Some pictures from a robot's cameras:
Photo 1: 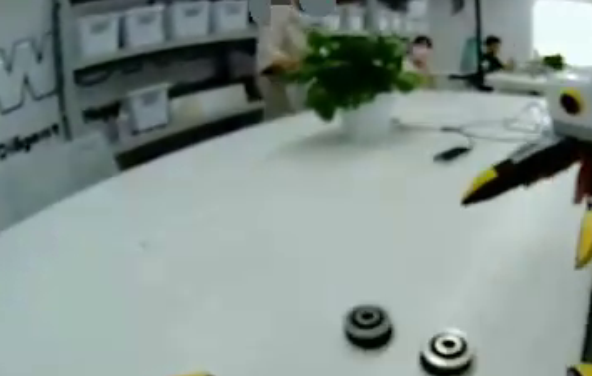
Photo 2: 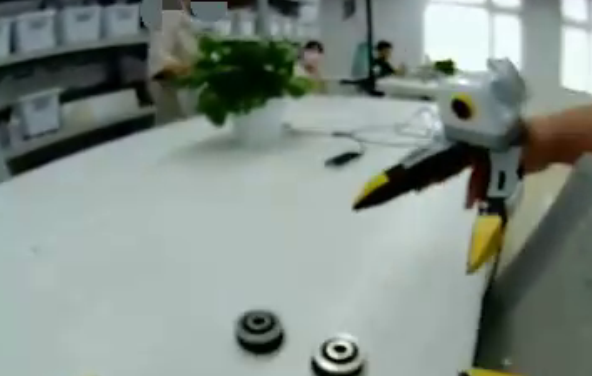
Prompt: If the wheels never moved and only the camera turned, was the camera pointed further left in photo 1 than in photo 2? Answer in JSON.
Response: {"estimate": "yes"}

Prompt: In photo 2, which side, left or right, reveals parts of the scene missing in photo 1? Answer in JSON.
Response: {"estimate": "right"}

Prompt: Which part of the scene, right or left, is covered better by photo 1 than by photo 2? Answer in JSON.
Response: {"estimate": "left"}

